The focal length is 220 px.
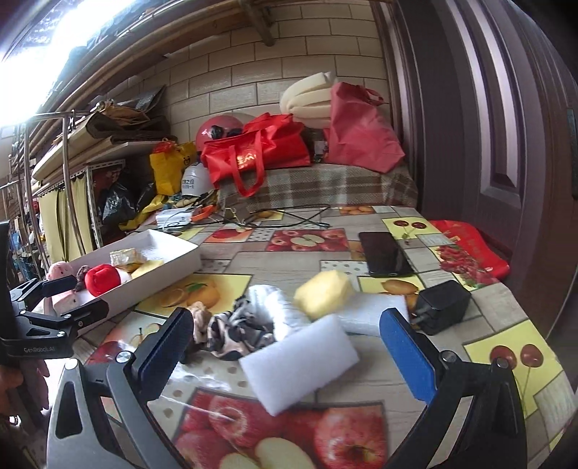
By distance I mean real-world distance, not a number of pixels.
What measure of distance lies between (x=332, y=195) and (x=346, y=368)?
650mm

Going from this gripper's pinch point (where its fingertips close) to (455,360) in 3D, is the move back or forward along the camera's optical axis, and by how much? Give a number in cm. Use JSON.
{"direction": "back", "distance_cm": 7.2}

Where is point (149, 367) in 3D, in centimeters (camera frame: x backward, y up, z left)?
(-6.1, -4.5, 5.0)

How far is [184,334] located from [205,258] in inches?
13.13

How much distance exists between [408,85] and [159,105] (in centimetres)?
133.1

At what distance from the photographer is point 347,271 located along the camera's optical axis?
0.337m

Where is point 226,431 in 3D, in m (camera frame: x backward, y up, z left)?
(-0.119, -0.142, 0.045)

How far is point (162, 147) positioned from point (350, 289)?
1017mm

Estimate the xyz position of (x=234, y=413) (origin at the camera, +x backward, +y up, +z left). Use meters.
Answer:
(-0.137, -0.135, 0.041)

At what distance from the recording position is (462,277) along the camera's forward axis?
25.8 centimetres

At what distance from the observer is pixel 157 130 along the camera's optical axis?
962 millimetres

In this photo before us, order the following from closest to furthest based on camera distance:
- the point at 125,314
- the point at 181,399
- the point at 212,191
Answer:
the point at 181,399 → the point at 125,314 → the point at 212,191

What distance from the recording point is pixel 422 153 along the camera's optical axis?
62.6cm

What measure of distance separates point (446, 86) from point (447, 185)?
379mm

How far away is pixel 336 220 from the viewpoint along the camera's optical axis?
1.832 ft

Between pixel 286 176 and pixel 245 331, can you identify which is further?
pixel 286 176

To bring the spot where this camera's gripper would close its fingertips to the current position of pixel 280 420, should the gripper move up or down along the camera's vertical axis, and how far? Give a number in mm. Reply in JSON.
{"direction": "down", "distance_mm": 98}

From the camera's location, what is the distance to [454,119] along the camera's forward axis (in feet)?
1.720

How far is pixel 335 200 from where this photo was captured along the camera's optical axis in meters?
0.745

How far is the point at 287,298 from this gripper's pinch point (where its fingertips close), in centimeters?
9.1

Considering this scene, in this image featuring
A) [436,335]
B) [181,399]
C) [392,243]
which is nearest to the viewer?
[181,399]

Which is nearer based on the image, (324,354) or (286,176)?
(324,354)

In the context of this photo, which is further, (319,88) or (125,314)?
(319,88)

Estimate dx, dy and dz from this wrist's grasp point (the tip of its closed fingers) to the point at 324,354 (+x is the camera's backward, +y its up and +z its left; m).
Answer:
(-0.031, -0.051, -0.029)

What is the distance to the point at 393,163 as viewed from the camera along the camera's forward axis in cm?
61.5

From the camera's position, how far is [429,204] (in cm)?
66.5

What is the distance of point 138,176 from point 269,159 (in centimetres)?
93.8
